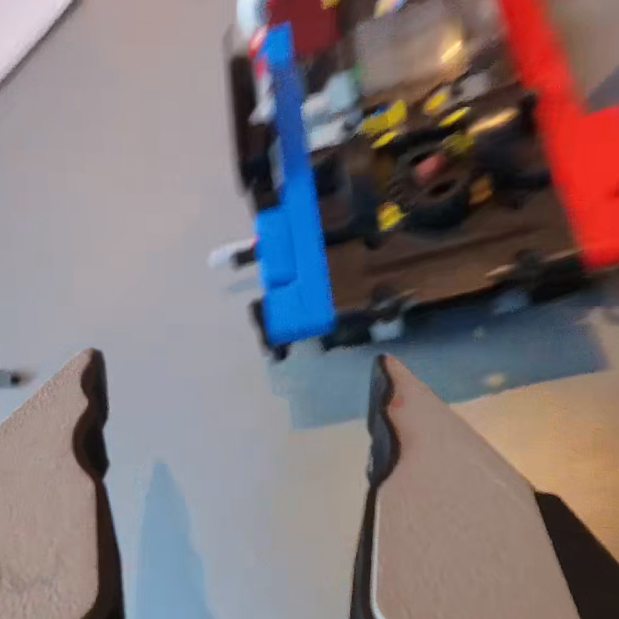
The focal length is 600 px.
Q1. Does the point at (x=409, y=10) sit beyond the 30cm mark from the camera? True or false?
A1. false

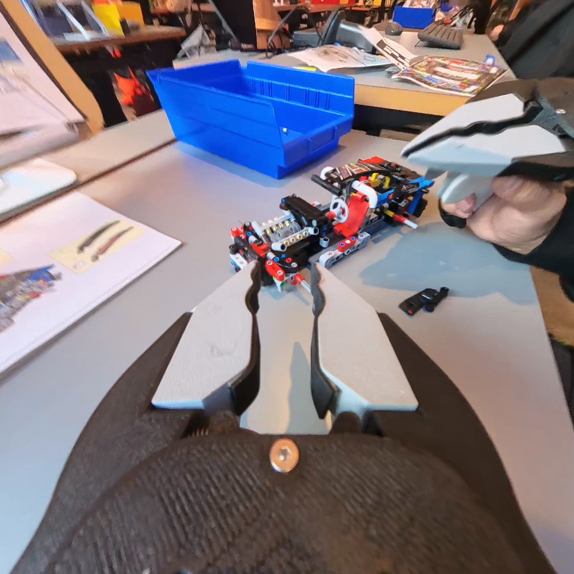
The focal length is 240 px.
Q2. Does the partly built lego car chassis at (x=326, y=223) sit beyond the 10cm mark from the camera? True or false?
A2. true

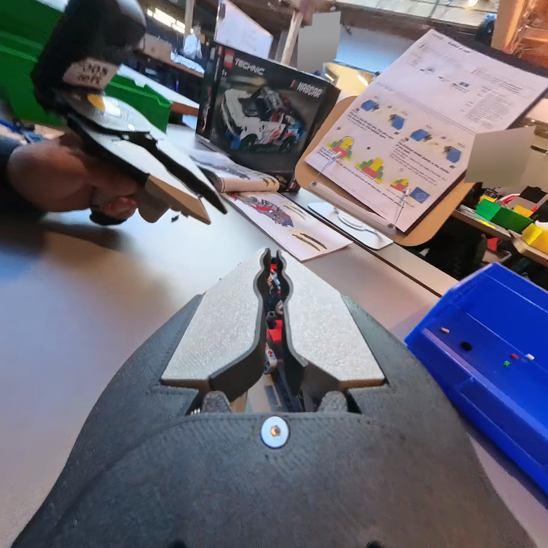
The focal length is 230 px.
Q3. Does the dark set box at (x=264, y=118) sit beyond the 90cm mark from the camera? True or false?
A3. false

